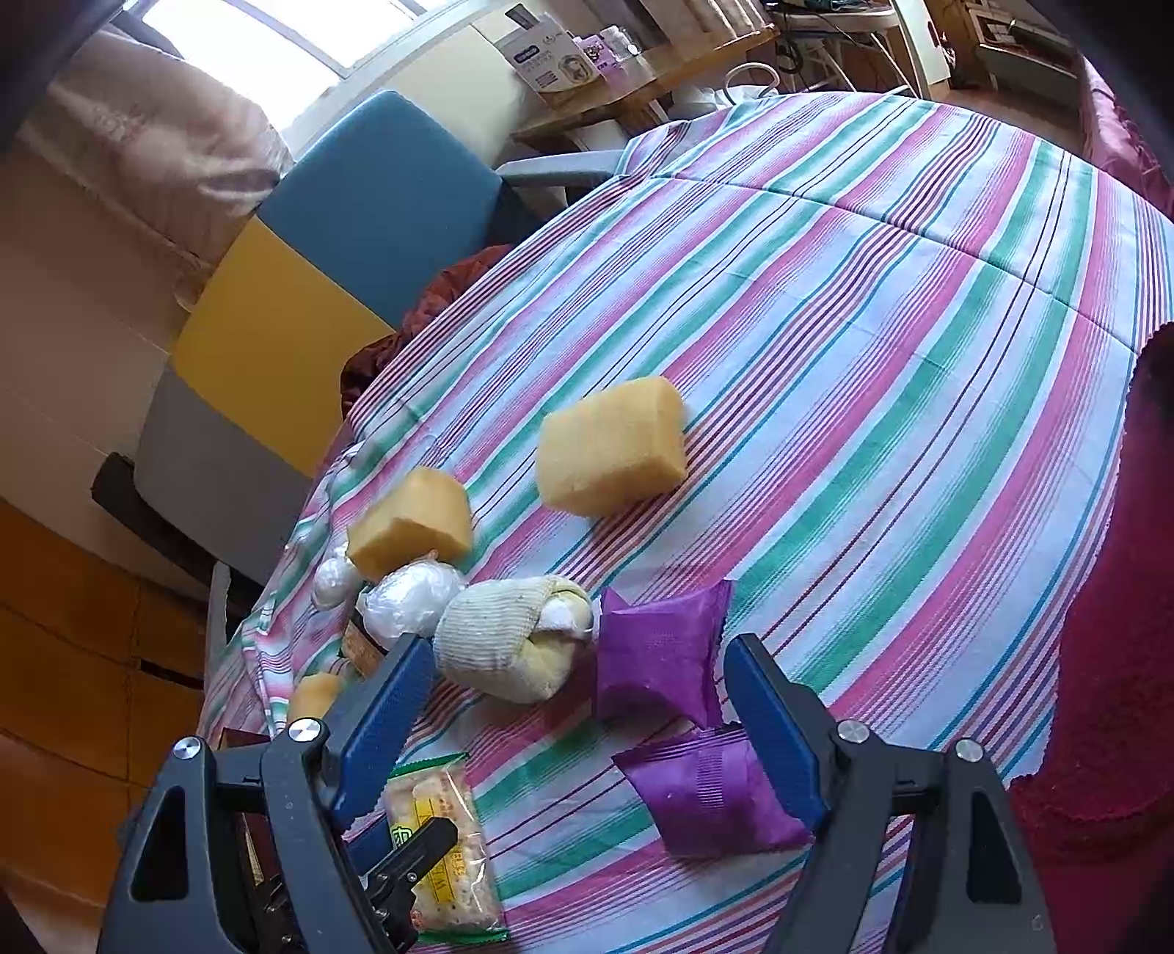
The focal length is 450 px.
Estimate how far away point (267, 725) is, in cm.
36.7
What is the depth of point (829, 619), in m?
0.145
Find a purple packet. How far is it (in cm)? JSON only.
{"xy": [706, 793], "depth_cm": 10.9}
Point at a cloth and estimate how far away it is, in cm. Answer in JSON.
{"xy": [486, 647], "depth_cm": 18.3}
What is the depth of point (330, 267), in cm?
68.8
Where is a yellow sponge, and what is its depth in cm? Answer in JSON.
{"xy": [609, 452], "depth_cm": 19.8}
